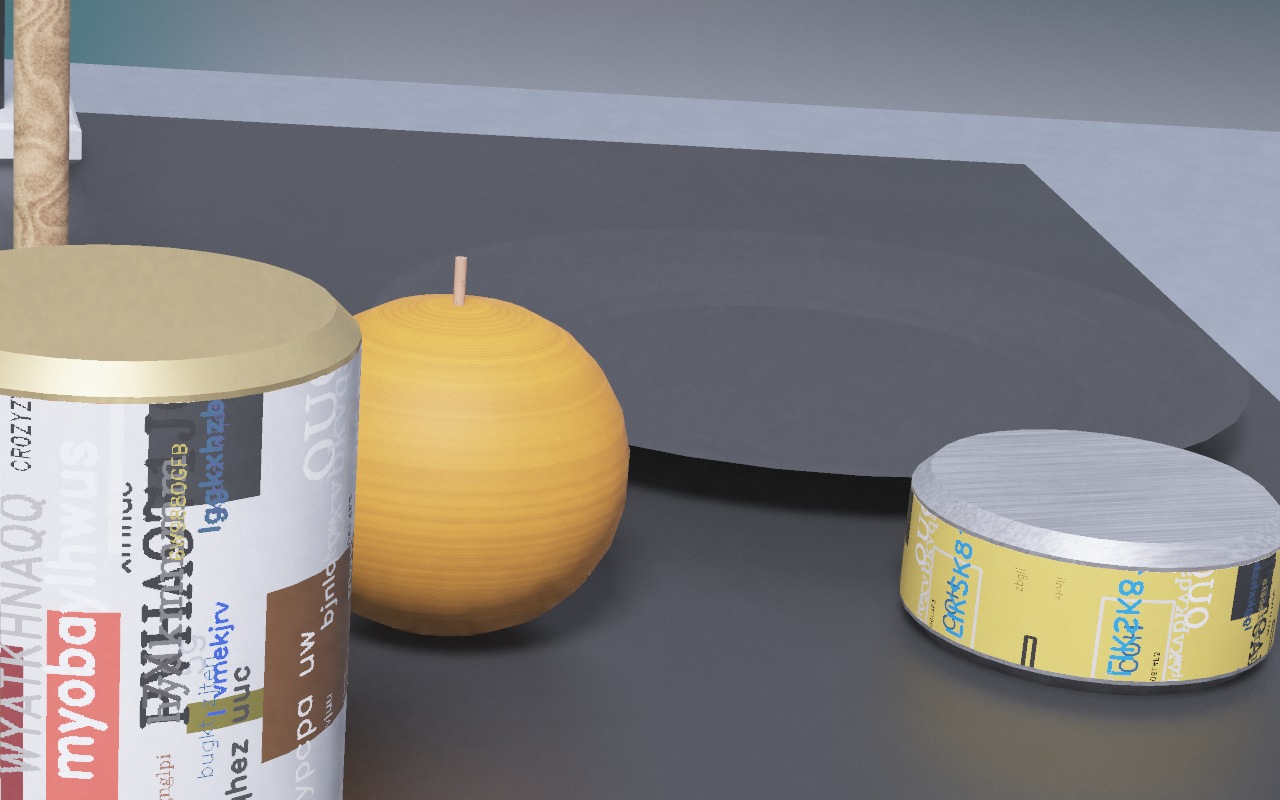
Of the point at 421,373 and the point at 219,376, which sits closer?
the point at 219,376

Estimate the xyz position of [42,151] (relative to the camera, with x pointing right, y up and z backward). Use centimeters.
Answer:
(-13.1, 5.4, -56.3)

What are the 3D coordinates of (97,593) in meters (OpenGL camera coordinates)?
(-0.077, -0.027, -0.365)

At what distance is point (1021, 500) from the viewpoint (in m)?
0.564

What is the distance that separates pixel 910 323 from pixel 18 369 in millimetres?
493

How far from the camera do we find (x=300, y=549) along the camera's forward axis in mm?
381

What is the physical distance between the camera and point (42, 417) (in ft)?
1.172

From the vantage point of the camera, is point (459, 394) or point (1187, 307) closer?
point (459, 394)

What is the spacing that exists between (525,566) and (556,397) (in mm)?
35

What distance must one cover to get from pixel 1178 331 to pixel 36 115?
14.87 inches

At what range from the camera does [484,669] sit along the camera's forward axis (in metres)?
0.542

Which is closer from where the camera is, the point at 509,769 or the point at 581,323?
the point at 509,769

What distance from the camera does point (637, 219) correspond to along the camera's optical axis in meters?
0.949

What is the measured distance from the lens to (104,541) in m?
0.363

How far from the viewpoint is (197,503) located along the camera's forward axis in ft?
1.200

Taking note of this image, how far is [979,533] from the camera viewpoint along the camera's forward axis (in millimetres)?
553

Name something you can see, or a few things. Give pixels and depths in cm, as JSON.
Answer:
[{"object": "can", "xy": [1092, 561], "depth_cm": 54.2}]

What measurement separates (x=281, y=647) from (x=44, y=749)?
37 millimetres
